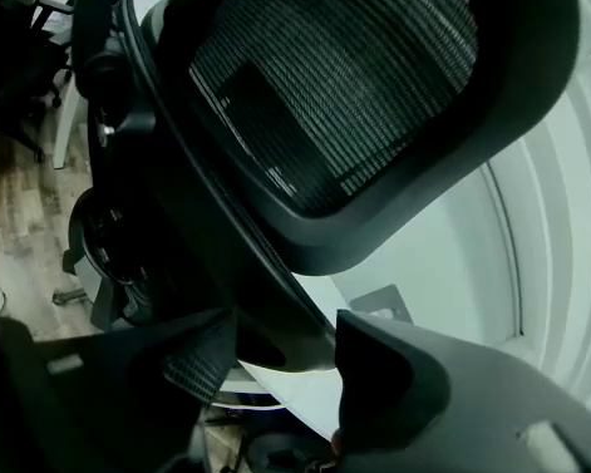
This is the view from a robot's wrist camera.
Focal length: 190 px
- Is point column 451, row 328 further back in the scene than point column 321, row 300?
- yes
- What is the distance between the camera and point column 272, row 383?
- 349 mm
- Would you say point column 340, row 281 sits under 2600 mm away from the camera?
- yes
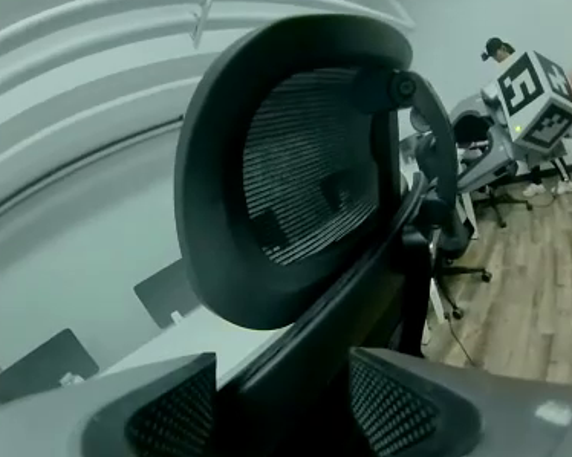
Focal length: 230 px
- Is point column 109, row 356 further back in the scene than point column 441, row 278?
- no
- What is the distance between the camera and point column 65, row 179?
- 948 mm
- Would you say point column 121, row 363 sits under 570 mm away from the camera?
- no
